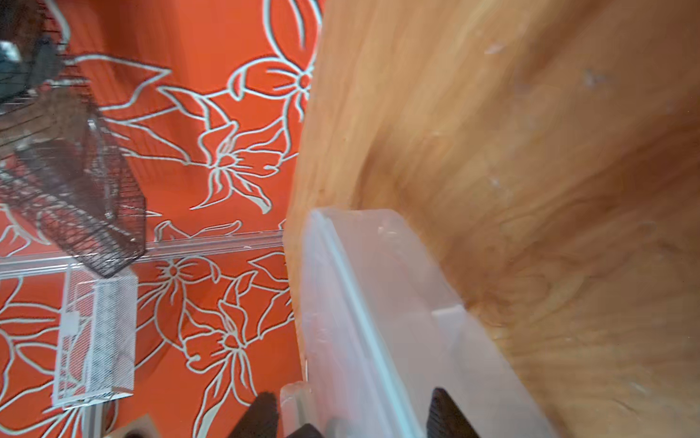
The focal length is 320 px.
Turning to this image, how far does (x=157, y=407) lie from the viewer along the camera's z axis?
2.278ft

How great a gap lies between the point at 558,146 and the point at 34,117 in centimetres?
41.3

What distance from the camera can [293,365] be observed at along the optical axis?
0.797 meters

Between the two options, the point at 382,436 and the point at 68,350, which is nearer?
the point at 382,436

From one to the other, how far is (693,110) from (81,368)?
0.805 meters

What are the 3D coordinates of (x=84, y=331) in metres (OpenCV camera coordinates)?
(-0.499, 0.198, 0.601)

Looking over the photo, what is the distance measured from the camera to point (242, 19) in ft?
1.330

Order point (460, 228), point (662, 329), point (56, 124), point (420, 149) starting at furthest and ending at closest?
point (56, 124) > point (420, 149) > point (460, 228) > point (662, 329)

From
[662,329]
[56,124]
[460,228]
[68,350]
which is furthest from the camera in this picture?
[68,350]

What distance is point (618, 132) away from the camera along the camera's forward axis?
99 mm

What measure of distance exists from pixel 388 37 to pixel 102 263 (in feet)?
1.692

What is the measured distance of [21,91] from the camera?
26.5 cm

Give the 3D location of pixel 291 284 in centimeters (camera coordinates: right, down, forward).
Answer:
(-14.9, 15.6, 81.0)

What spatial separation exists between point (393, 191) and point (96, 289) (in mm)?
707

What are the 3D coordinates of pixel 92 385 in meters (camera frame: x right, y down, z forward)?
(-0.463, 0.281, 0.574)

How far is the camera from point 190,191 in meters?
0.670

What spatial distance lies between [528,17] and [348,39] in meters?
0.216

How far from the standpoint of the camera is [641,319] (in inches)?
3.77

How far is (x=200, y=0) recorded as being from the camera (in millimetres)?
376

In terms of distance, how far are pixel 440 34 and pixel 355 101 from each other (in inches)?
5.22

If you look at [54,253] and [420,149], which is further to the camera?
[54,253]

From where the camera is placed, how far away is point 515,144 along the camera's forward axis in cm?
13.5

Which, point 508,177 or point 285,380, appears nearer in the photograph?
point 508,177
